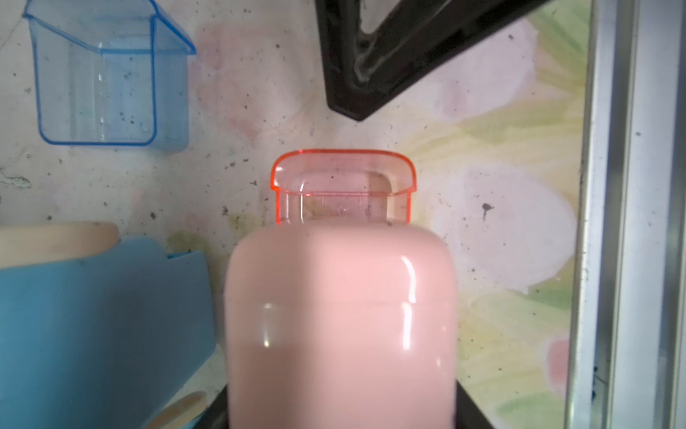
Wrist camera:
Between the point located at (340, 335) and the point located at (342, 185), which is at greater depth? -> The point located at (342, 185).
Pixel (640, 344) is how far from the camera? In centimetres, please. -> 13.0 centimeters.
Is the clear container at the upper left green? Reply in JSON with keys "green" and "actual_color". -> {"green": false, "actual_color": "blue"}
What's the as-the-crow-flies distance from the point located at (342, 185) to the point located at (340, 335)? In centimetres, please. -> 8.6 centimeters.
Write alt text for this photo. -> Close-up of a glossy pink object in front of a clear red-edged container, with blue items to the left on a faded patterned surface.
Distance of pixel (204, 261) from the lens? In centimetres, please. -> 13.0 centimeters.
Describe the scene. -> A rounded, glossy pink object fills the lower middle of the view, close to the camera, with a clear red-edged plastic container just beyond it. A clear blue container sits at the upper left, a light blue object with a beige part is at the lower left, and a black angular piece comes in from the top. The surface beneath has a faded, speckled pattern in pink, green and yellow, with metallic rails along the right side.
